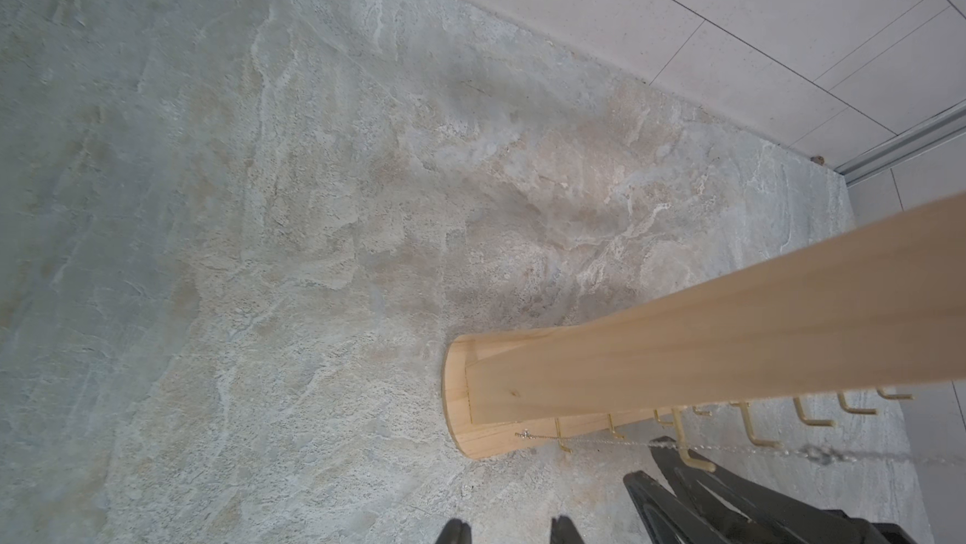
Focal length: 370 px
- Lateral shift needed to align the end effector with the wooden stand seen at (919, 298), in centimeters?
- Around 6.9 centimeters to the right.
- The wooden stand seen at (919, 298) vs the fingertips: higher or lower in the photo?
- In the photo, the wooden stand seen at (919, 298) appears higher than the fingertips.
